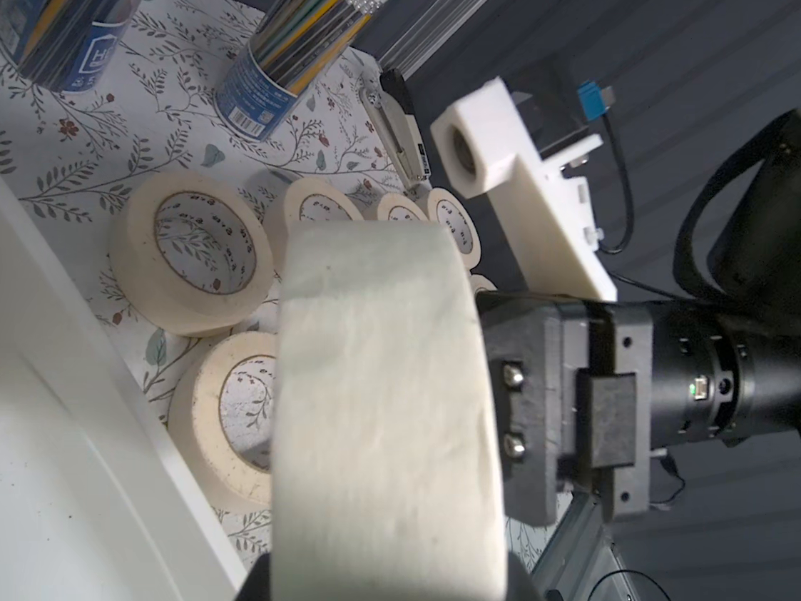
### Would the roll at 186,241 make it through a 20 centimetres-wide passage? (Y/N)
Y

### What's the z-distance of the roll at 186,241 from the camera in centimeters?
about 38.5 centimetres

